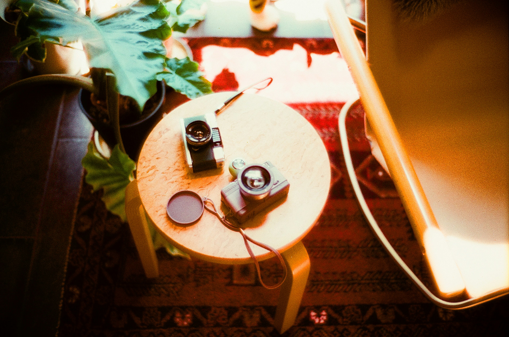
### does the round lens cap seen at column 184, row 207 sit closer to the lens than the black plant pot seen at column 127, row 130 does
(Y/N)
Y

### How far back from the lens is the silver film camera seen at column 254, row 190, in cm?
around 73.3 centimeters

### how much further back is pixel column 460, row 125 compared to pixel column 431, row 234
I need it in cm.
around 26.1 centimeters

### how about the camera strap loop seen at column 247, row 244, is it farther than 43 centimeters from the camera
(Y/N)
Y

